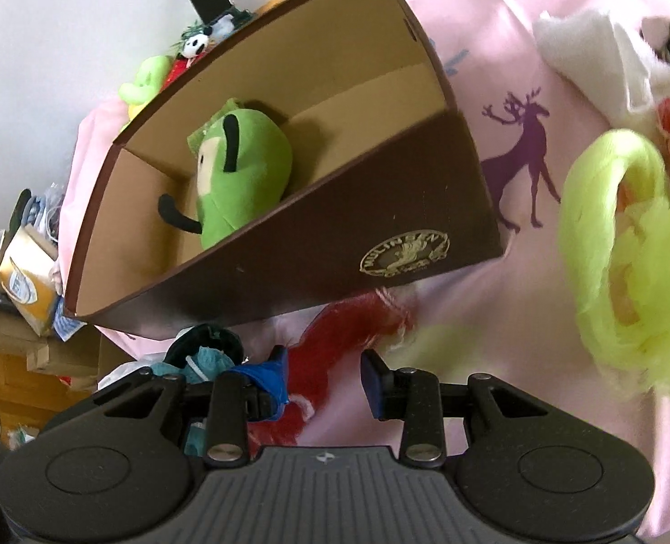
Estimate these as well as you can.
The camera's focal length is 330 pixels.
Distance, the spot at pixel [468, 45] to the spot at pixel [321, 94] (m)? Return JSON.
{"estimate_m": 0.144}
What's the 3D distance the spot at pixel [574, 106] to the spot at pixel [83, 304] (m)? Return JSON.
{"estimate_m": 0.410}
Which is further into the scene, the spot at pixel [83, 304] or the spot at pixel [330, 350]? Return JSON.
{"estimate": "spot at pixel [83, 304]"}
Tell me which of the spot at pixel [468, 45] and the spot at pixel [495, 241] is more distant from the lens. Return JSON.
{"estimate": "spot at pixel [468, 45]"}
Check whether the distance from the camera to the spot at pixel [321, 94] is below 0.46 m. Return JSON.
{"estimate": true}
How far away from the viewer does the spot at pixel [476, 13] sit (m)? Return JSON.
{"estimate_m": 0.233}
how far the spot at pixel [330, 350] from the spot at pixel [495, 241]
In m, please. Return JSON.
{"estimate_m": 0.114}
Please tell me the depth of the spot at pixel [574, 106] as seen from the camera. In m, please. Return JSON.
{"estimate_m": 0.162}
